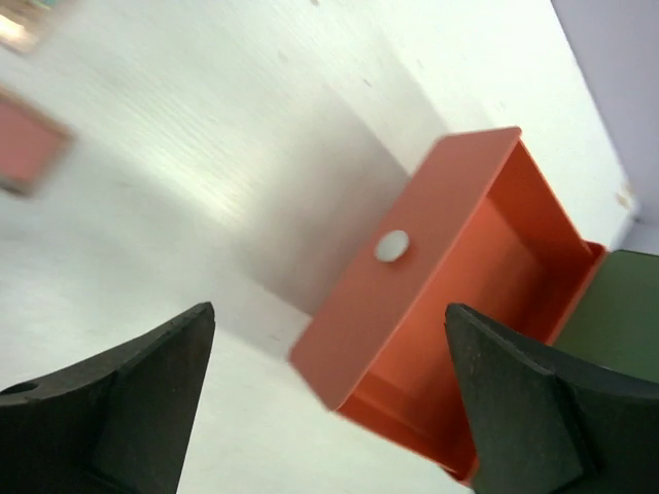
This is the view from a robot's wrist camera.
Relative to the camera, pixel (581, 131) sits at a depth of 47.6 cm.
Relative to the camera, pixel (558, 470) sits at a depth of 7.7 cm.
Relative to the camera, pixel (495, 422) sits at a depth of 10.6 cm.
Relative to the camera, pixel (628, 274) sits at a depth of 25.4 cm.
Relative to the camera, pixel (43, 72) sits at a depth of 21.6 cm.
